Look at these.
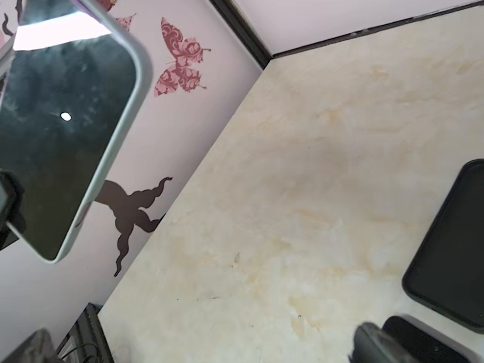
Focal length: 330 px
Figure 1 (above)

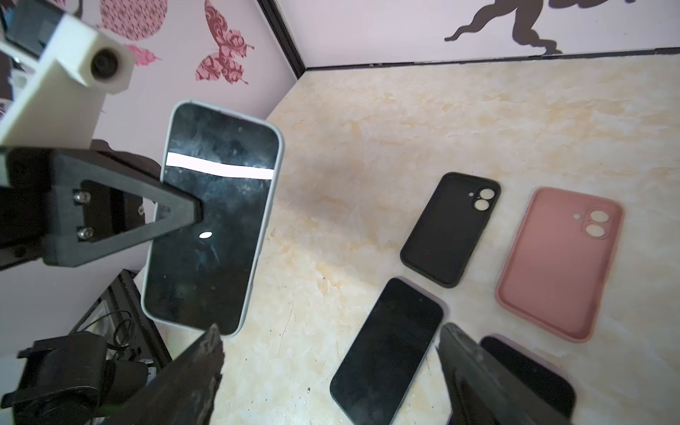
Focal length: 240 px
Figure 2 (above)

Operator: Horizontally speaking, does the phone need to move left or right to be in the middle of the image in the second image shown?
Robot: right
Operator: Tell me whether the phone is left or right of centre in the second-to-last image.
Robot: left
